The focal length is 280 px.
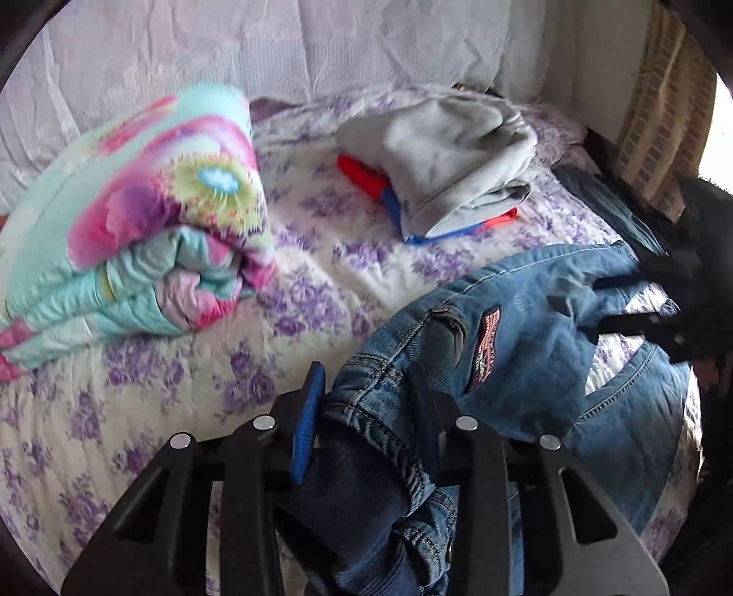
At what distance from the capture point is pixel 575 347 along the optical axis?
205mm

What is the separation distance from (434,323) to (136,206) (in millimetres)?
201

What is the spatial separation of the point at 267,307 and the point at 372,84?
1.692 ft

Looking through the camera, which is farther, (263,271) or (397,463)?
(263,271)

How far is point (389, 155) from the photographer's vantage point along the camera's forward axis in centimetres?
26.8

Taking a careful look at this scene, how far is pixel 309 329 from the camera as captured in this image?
20.8 cm

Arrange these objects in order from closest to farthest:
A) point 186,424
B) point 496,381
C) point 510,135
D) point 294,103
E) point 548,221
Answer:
1. point 186,424
2. point 496,381
3. point 510,135
4. point 548,221
5. point 294,103

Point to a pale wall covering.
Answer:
[275,46]

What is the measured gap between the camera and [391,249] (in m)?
0.290

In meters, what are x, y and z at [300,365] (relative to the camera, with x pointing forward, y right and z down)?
(0.186, -0.044, 0.043)

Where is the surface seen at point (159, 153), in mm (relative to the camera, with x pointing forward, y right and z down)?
(167, -174, -125)

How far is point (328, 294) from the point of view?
240mm

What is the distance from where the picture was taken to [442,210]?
24.7cm

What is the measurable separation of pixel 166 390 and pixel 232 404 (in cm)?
5.6

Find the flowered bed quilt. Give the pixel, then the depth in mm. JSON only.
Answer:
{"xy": [193, 385], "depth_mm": 170}

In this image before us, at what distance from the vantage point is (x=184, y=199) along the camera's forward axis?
0.477ft

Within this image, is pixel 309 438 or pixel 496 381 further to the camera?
pixel 496 381

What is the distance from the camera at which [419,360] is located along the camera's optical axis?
0.126 metres

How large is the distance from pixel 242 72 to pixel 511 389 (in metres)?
0.611
